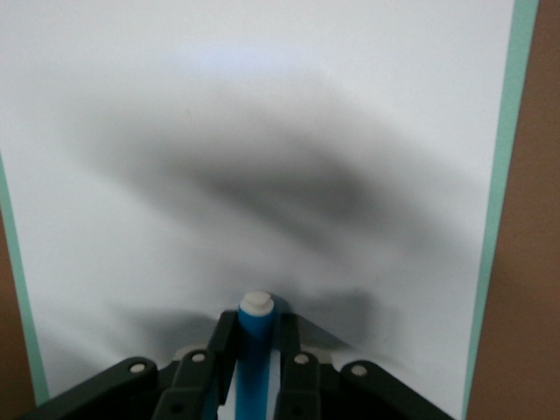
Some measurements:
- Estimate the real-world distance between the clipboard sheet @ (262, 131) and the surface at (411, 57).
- 65 mm
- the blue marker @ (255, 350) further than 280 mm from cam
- no
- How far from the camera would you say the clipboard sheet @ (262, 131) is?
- 140 mm
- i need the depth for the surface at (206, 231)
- 151 mm
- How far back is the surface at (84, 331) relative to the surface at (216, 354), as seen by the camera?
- 42 mm
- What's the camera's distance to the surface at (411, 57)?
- 131 mm
